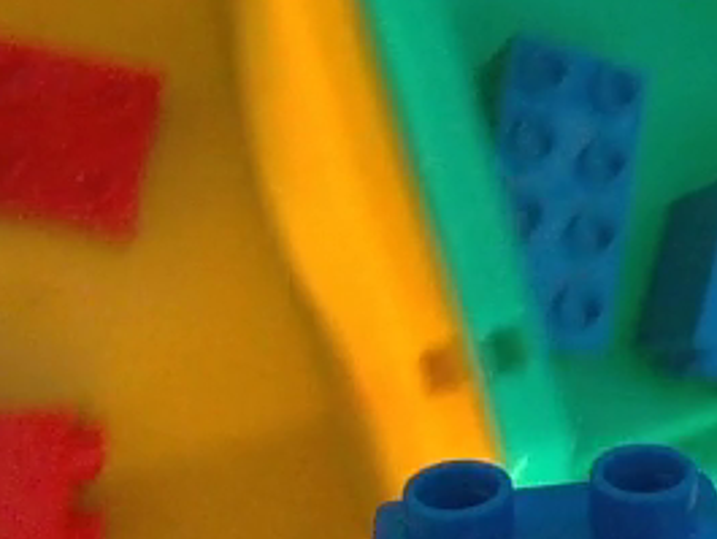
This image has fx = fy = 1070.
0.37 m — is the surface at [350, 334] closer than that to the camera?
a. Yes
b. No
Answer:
a
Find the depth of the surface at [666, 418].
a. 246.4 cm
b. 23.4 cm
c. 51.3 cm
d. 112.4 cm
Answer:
b
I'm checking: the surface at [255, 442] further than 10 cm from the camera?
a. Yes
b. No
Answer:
a
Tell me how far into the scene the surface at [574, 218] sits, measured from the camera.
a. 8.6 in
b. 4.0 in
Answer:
a
